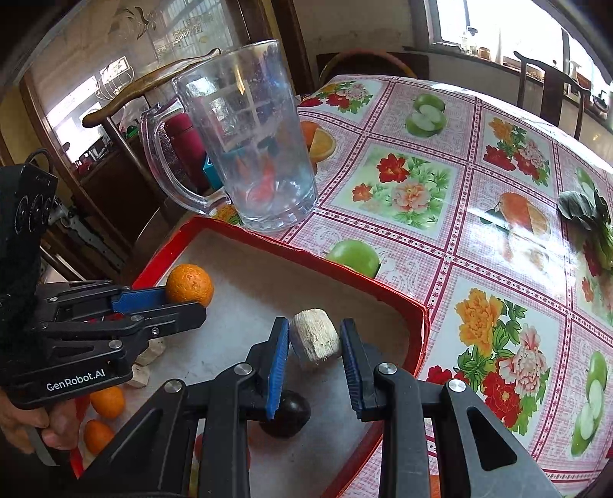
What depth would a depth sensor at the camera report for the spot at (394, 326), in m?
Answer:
0.124 m
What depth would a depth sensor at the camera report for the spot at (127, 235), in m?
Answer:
0.871 m
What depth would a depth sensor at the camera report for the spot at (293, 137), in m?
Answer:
0.153 m
